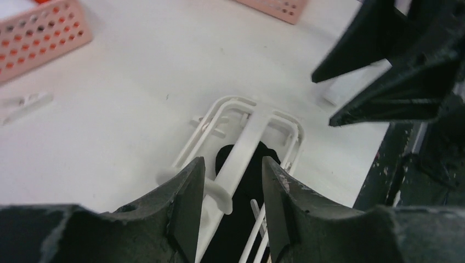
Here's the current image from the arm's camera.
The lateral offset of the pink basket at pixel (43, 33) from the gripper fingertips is 0.268 m left.
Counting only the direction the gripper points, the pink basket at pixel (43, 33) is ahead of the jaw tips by 0.239 m.
